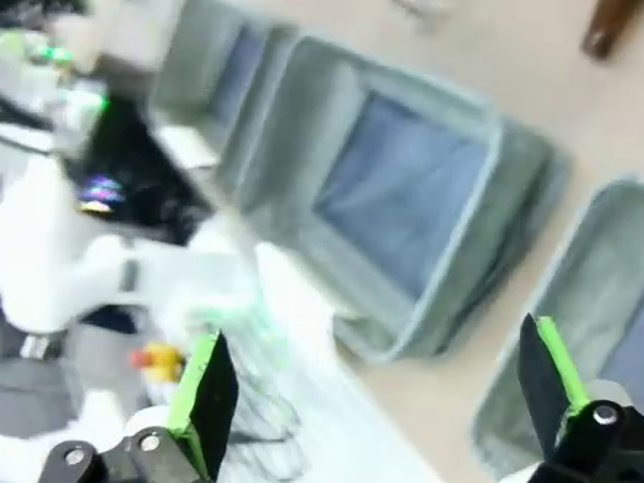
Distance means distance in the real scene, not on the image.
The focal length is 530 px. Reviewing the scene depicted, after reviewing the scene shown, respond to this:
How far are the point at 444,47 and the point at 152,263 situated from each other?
0.599 m

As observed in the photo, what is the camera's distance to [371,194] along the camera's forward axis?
56.1cm

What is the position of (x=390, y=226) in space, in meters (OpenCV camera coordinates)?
(0.070, -0.015, 0.537)

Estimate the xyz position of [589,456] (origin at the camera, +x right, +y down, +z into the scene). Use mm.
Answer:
(51, 43, 89)

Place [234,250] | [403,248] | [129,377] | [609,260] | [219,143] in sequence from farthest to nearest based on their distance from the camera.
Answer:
[129,377]
[234,250]
[219,143]
[403,248]
[609,260]

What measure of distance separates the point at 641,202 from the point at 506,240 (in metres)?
0.124

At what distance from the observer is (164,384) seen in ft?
3.448

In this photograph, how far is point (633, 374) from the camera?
33.5 centimetres

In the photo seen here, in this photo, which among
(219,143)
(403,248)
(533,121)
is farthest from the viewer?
(219,143)

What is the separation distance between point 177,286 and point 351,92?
490 mm

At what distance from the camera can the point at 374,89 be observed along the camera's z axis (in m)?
0.573

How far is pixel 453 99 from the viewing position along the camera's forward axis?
1.466 feet

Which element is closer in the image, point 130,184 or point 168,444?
point 168,444

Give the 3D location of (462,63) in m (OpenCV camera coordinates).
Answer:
(0.141, -0.181, 0.505)

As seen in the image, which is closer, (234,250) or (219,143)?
(219,143)

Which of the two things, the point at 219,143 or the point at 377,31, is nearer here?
the point at 377,31

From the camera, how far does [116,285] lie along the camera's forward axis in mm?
835

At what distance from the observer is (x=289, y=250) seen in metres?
0.570

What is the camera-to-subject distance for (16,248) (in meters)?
0.729

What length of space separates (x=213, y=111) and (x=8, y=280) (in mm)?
434

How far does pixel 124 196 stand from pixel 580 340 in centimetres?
241.6

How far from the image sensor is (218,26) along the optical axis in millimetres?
802

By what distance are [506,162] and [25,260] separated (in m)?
0.703
